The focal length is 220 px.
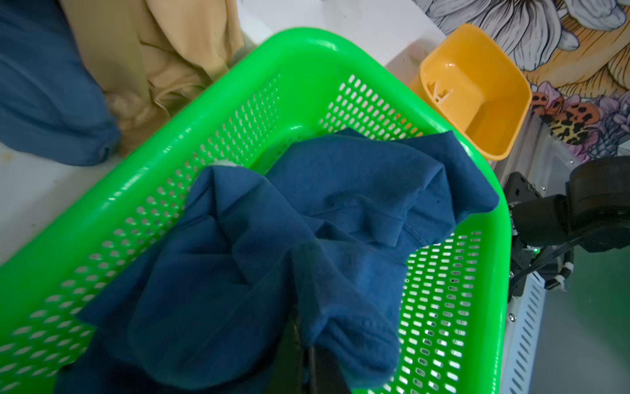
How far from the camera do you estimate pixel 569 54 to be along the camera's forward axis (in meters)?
0.416

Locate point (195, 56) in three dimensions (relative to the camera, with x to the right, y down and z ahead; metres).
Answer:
(-0.105, -0.117, 0.206)

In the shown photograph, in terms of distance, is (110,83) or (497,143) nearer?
(110,83)

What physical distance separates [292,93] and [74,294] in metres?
0.212

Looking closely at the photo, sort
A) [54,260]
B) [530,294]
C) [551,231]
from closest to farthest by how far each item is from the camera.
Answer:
1. [54,260]
2. [551,231]
3. [530,294]

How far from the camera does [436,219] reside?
0.203 meters

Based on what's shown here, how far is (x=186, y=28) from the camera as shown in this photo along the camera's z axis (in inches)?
7.96

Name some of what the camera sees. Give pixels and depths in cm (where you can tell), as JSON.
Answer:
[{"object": "dark navy t-shirt", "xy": [306, 221]}, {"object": "yellow tray", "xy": [477, 85], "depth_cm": 43.1}]

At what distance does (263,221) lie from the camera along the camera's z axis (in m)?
0.147

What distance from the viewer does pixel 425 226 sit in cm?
20.5

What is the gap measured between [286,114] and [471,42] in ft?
1.285

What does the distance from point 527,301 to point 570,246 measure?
91 millimetres

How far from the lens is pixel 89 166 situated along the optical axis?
0.196 meters

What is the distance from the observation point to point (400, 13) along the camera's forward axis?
442 millimetres

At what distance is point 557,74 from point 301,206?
2.000 feet

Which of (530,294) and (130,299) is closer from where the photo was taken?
(130,299)

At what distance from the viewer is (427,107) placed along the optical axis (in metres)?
0.216

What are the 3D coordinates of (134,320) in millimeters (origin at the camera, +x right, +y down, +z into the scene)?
(-95, 66, 121)
